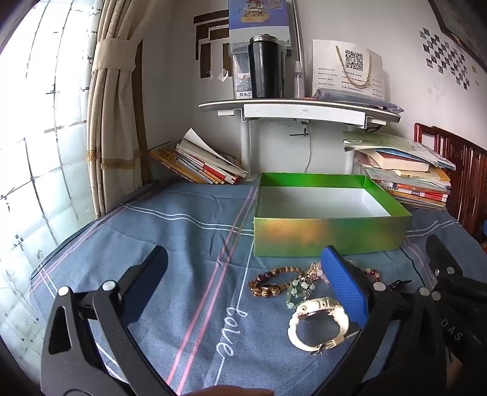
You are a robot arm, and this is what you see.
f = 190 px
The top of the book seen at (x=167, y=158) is 11 centimetres above the tabletop.
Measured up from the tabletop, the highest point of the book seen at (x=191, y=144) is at 15 centimetres.
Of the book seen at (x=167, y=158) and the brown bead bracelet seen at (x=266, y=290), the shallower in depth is the brown bead bracelet.
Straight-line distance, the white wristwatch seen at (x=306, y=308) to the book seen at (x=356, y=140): 38 centimetres.
